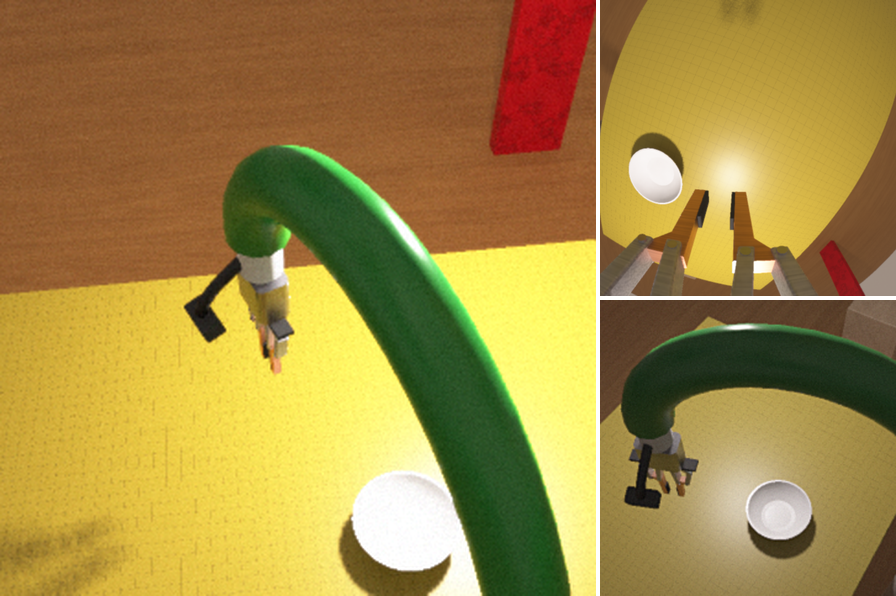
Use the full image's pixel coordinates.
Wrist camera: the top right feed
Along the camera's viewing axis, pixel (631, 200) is 369 millimetres out.
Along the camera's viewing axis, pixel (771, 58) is 297 millimetres out.
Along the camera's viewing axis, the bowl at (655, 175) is 348 millimetres out.
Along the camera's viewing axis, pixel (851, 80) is 317 millimetres out.
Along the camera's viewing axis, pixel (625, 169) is 342 millimetres out.
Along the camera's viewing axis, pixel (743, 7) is 258 millimetres out.
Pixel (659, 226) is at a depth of 398 millimetres.
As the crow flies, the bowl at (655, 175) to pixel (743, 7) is 434 millimetres.
